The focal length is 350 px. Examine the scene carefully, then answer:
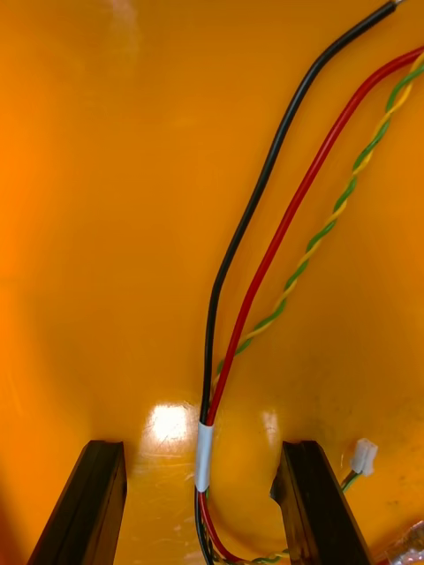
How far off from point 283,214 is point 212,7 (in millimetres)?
43

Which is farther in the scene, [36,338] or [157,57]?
[36,338]

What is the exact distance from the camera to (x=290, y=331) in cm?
8.8

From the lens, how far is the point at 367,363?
0.295 feet

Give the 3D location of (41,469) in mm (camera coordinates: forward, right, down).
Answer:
(107, -50, 58)

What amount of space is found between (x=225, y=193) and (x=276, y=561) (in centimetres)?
12.0

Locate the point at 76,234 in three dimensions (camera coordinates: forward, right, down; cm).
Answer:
(8.2, -3.0, -1.1)

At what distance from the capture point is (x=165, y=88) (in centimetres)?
7.1

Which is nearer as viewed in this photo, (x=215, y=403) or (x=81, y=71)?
(x=81, y=71)

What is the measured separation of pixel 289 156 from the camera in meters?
0.074

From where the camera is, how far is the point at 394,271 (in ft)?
0.267

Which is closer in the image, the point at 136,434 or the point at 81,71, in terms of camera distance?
the point at 81,71

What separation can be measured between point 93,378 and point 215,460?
44 mm

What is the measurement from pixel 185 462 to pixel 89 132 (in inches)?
3.64

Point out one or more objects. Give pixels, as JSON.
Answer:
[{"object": "cable", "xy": [268, 256]}]

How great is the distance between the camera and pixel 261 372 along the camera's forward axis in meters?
0.092

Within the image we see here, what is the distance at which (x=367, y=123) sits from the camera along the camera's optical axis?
71 millimetres

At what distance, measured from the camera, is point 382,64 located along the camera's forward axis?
0.068 metres
